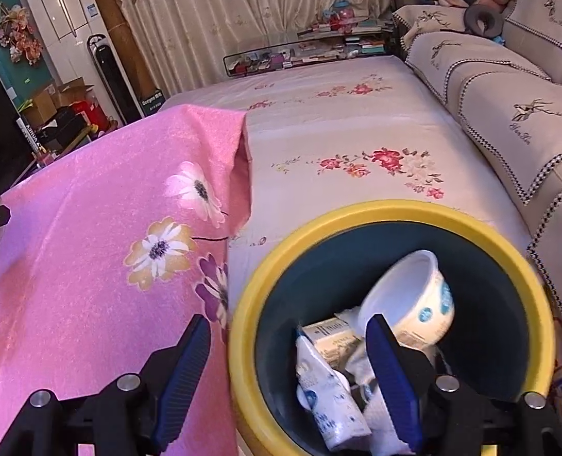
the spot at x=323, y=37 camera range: 7 feet
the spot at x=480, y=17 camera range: 4 feet
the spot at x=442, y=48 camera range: 4 feet
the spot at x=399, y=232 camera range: 1 foot
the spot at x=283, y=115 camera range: 5 feet
